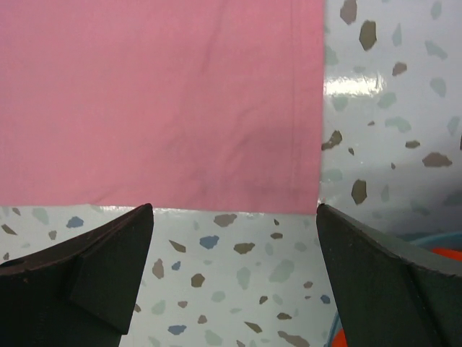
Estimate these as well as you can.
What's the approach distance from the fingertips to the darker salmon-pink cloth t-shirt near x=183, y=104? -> 11.7 cm
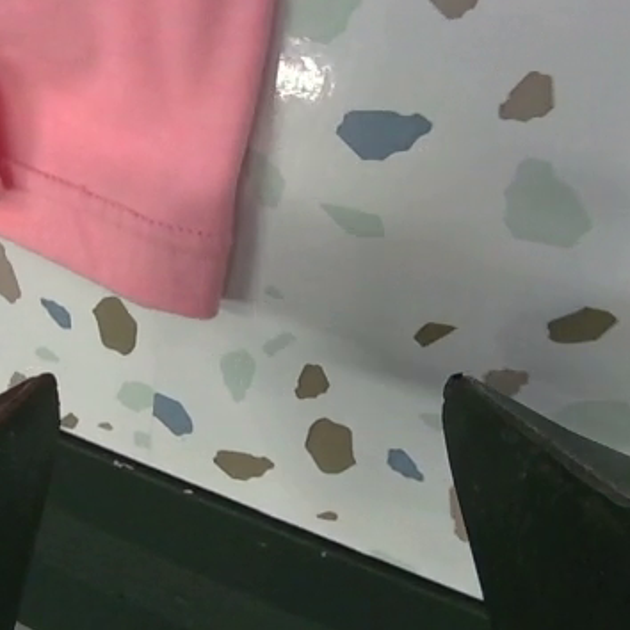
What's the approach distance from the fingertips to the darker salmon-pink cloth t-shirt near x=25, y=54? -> 7.1 cm
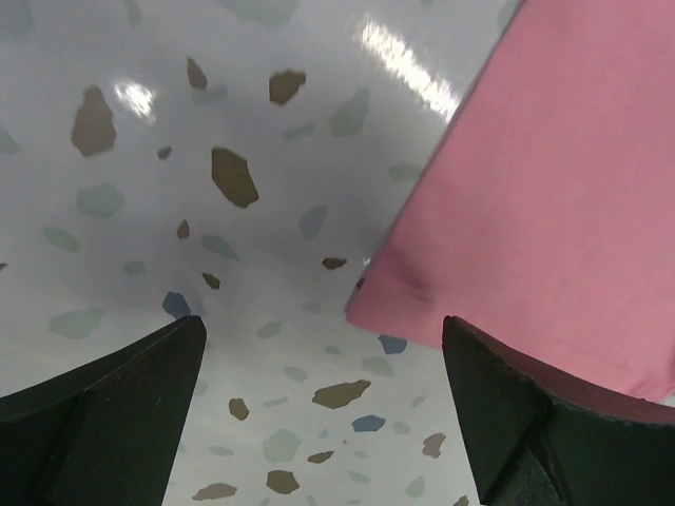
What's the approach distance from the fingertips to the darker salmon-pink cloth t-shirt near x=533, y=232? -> 3.0 cm
